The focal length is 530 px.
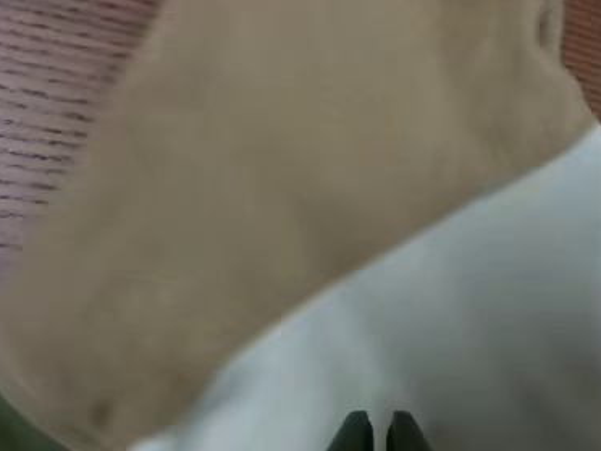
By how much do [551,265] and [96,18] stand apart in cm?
11.9

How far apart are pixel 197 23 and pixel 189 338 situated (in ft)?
0.220

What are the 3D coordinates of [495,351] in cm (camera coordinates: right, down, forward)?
(5.0, 3.2, 12.8)

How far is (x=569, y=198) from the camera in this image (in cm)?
12.7

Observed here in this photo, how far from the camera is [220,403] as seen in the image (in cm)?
11.8

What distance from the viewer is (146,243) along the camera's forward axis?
0.383 ft

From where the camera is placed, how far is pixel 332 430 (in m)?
0.121

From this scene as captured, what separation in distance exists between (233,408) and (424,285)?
53mm

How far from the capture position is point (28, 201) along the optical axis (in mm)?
113

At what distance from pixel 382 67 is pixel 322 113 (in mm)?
18

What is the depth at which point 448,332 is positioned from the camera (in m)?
0.127

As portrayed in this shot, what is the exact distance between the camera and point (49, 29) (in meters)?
0.114

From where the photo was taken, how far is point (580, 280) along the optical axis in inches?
5.08

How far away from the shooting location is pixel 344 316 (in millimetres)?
125

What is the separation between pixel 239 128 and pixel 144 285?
0.128 feet

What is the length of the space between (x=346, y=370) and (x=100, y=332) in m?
0.054

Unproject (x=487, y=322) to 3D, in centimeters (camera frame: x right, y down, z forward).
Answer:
(4.8, 2.5, 12.8)

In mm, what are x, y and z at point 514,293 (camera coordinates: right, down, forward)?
(55, 17, 128)
